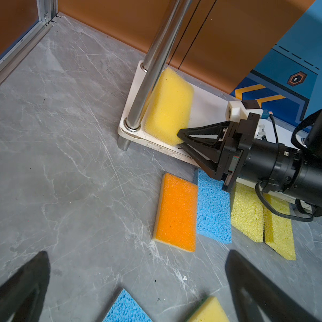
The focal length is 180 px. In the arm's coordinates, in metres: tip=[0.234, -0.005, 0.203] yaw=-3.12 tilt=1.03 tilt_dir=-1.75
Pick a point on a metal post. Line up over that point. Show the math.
Metal post: at (153, 64)
Spot straight below the gripper: (91, 269)
Offset right in the picture ≈ 0.025 m
Offset up in the picture ≈ 0.192 m
Picture right, in the arm's axes = (cos(yaw), sin(yaw)) = (cos(-3.12), sin(-3.12)) = (-1.000, -0.022)
Picture up, in the arm's axes = (-sin(yaw), cos(yaw)) = (0.022, -1.000)
Move = offset right * picture right + offset up * picture up = 0.025 * (-1.000, -0.022) + 0.192 * (0.022, -1.000) = (-0.021, -0.193) m
Goal = tip + move = (0.234, -0.005) + (-0.021, -0.193) = (0.213, -0.198) m
Length of the move = sqrt((-0.021)^2 + (-0.193)^2) = 0.194 m
Lined up to begin with (within 0.02 m)? 0.194 >= 0.02, so no
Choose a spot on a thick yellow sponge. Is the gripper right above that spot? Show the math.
Thick yellow sponge: at (168, 106)
Spot straight below the gripper: (91, 269)
Offset right in the picture ≈ 0.091 m
Offset up in the picture ≈ 0.226 m
Picture right, in the arm's axes = (cos(yaw), sin(yaw)) = (cos(-3.12), sin(-3.12)) = (-1.000, -0.022)
Picture up, in the arm's axes = (-sin(yaw), cos(yaw)) = (0.022, -1.000)
Move = offset right * picture right + offset up * picture up = 0.091 * (-1.000, -0.022) + 0.226 * (0.022, -1.000) = (-0.086, -0.228) m
Goal = tip + move = (0.234, -0.005) + (-0.086, -0.228) = (0.148, -0.233) m
Length of the move = sqrt((-0.086)^2 + (-0.228)^2) = 0.244 m
Lined up (within 0.02 m)? 0.244 >= 0.02, so no
